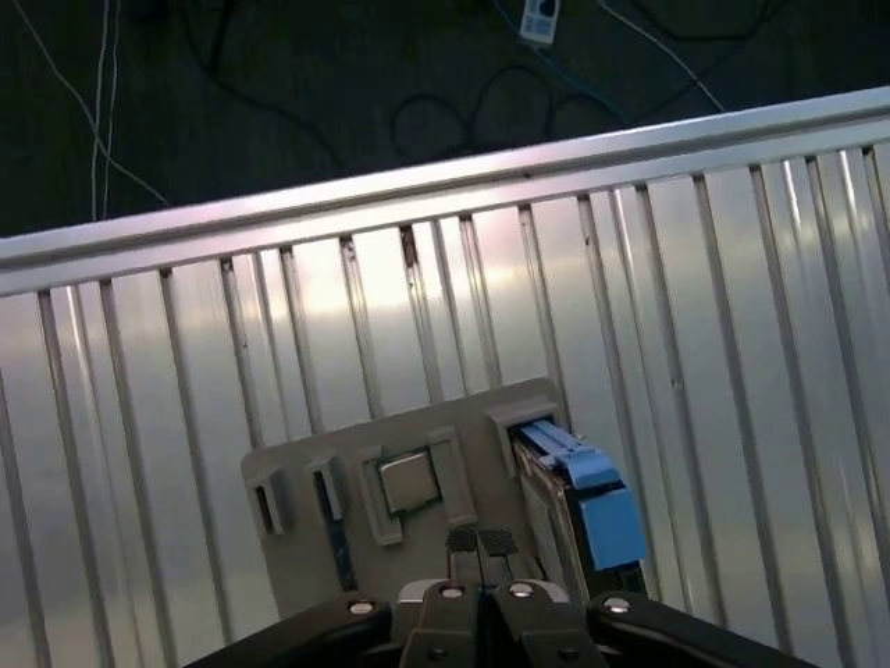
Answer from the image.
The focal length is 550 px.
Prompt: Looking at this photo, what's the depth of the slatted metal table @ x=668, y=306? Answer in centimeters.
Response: The slatted metal table @ x=668, y=306 sits about 36.8 cm away.

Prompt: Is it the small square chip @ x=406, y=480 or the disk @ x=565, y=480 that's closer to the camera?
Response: The disk is in front.

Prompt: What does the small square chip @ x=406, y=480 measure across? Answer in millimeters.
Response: Around 32 mm across.

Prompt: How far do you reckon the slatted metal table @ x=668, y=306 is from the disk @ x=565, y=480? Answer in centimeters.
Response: That's roughly 20.4 cm.

